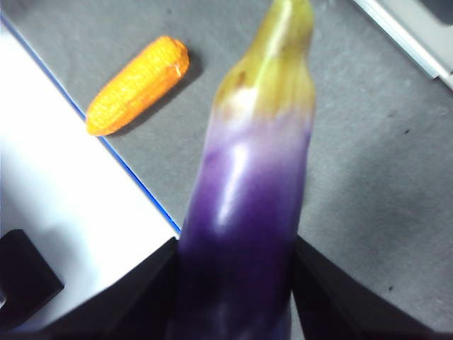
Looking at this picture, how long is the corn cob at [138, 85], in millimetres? I'd guess 139 millimetres.
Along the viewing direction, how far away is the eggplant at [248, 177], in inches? The camera is 3.7 inches from the eggplant at [248, 177].
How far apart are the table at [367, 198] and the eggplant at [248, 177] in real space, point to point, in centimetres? About 28.5 centimetres apart.
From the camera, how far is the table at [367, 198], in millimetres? I'd estimate 342 millimetres.
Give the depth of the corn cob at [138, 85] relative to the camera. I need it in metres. 0.330 metres or so.
